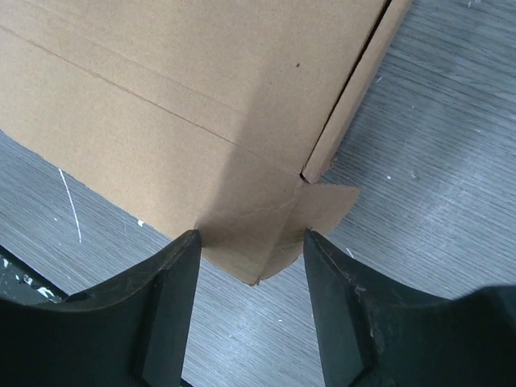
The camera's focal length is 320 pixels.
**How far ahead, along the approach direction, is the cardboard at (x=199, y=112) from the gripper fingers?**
0.025 meters

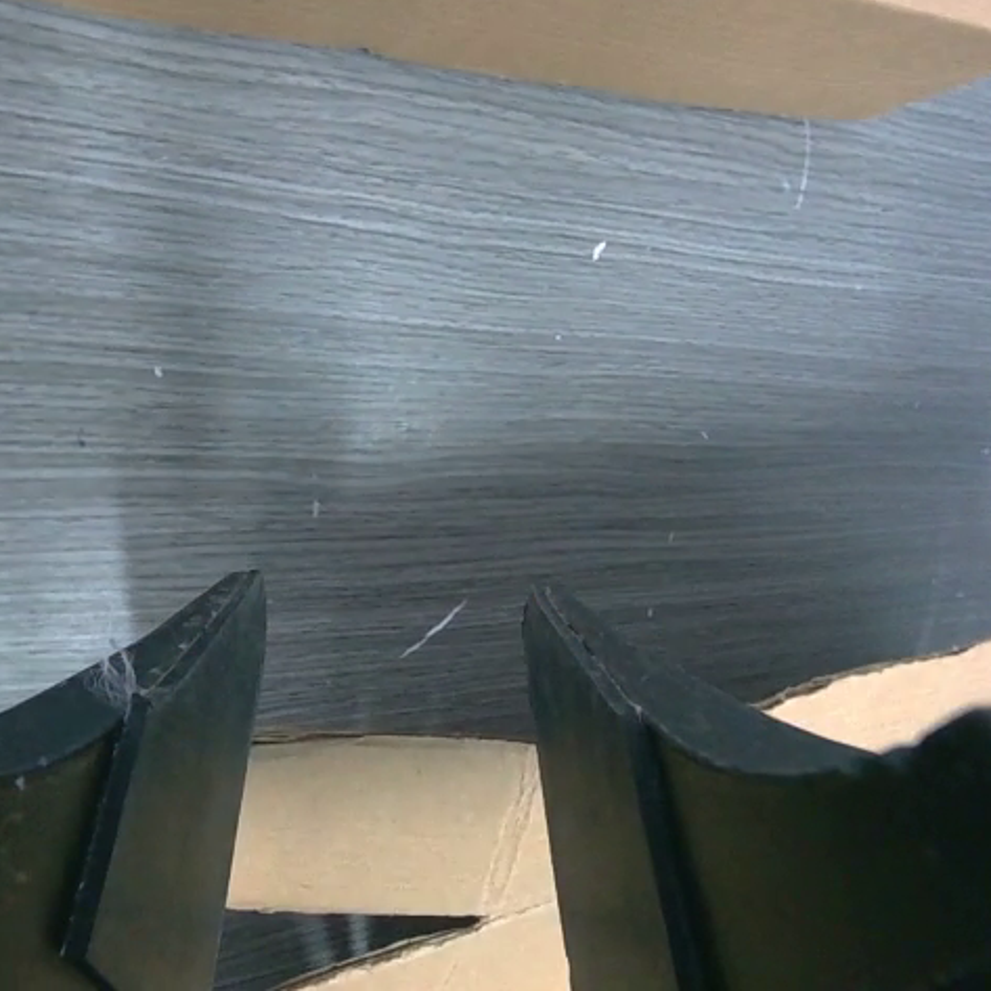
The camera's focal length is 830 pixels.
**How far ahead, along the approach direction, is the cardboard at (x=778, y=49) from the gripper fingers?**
0.134 meters

